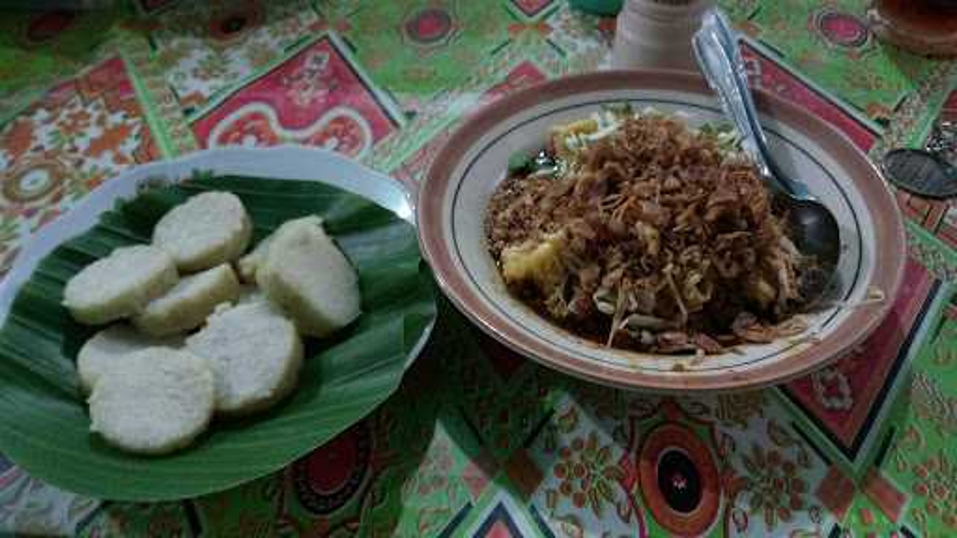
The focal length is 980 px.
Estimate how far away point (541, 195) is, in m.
0.478
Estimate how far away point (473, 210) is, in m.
0.469
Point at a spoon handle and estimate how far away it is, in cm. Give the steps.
Location: (739, 96)
Edge pixels: (703, 17), (795, 197)
Span in pixels = √((795 - 703)² + (197 - 17)²) = 202 px
True span ≈ 10.2 cm
Distance from the camera = focal length · true span / span in pixels = 980 · 10.2 / 202 = 49.5 cm
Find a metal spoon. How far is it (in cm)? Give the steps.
Location: (754, 144)
Edge pixels: (705, 14), (828, 283)
Span in pixels = √((828 - 705)² + (283 - 14)²) = 296 px
True span ≈ 14.4 cm
Distance from the camera = focal length · true span / span in pixels = 980 · 14.4 / 296 = 47.7 cm
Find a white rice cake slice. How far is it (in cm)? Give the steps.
Location: (154, 400)
Edge pixels: (92, 421), (212, 382)
Span in pixels = √((212 - 92)² + (421 - 382)²) = 126 px
True span ≈ 5.0 cm
Distance from the camera = focal length · true span / span in pixels = 980 · 5.0 / 126 = 38.9 cm
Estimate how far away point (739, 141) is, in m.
0.487
